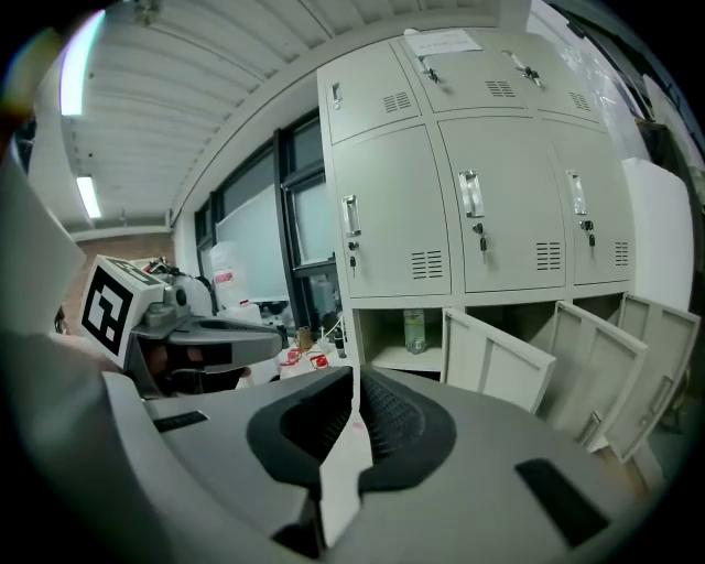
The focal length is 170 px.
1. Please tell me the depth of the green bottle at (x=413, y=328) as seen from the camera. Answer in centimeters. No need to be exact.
54
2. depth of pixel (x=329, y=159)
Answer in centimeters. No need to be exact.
42
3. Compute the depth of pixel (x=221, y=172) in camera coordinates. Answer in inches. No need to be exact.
69
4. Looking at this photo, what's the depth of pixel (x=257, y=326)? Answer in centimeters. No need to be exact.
17
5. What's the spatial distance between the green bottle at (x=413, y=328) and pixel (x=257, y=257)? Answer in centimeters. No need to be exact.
191
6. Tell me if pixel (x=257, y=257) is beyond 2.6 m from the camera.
no
